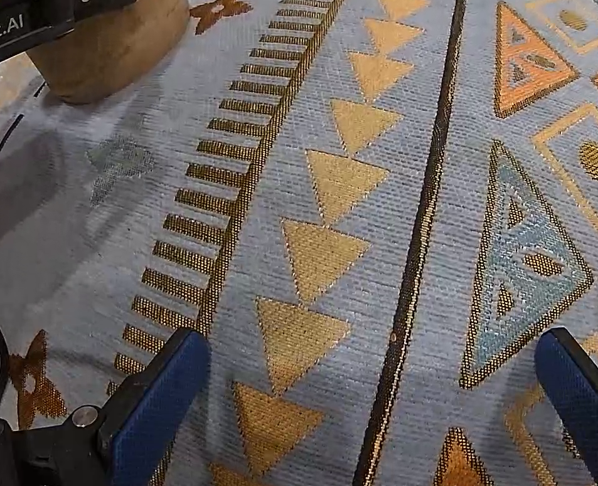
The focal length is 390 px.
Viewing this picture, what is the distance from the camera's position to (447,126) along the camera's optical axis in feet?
0.43

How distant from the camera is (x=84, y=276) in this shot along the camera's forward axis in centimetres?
13.4

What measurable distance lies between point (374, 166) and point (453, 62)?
0.07m

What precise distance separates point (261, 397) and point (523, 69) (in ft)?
0.55

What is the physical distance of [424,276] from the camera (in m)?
0.11

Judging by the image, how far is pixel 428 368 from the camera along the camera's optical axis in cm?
10.4

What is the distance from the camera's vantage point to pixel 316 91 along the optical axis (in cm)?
14.7

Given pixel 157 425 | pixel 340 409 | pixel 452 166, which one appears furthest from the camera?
pixel 452 166

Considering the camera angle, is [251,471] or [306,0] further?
[306,0]

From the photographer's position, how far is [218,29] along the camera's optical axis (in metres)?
0.17

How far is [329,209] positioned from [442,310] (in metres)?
0.05

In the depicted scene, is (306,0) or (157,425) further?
(306,0)

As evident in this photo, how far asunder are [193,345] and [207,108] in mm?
98

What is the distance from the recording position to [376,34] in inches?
6.14

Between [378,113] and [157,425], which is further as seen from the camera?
[378,113]

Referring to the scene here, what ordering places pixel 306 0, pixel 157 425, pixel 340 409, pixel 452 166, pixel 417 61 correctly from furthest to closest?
pixel 306 0 > pixel 417 61 > pixel 452 166 > pixel 340 409 > pixel 157 425

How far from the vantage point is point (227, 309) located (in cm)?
12.1

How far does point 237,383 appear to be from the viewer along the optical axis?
112mm

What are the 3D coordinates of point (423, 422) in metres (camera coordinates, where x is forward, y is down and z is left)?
(0.098, 0.052, -0.034)

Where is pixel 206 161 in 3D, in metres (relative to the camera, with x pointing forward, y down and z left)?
(0.143, -0.030, 0.036)

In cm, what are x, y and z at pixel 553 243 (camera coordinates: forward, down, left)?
(10.9, 0.1, -8.4)

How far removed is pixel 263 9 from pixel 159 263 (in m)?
0.14

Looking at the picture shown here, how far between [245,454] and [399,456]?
4.5cm
